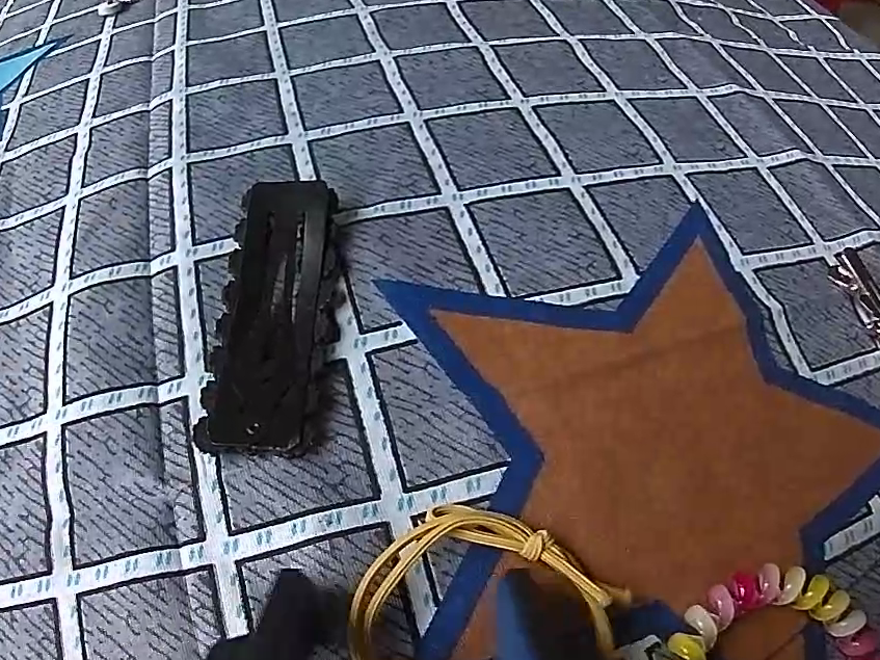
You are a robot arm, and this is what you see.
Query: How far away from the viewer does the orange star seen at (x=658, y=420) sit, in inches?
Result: 5.7
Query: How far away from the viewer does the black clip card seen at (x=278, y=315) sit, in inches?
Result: 6.1
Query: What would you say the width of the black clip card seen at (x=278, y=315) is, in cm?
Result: 3.0
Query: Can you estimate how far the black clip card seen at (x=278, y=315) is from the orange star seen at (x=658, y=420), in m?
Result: 0.096
